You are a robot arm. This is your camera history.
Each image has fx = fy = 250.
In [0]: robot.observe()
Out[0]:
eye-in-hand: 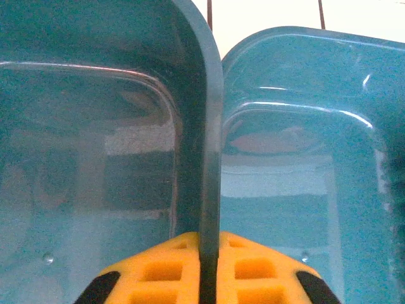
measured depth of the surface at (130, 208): 153mm.
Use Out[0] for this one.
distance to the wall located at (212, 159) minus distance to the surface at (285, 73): -70mm.
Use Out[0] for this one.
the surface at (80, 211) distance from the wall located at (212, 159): 105mm.
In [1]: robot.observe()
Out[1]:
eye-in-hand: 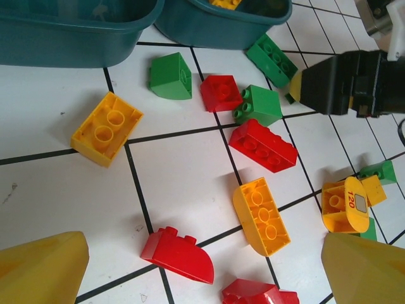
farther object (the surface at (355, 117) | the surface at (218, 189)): The surface at (355, 117).
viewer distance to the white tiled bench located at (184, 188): 221mm.
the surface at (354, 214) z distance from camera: 268mm.
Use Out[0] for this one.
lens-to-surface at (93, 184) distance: 153mm.
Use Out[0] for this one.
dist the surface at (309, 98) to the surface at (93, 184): 158mm.
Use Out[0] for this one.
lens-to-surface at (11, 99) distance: 154mm.
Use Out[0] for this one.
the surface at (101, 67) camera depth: 162mm.
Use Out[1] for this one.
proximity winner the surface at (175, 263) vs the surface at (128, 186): The surface at (175, 263).
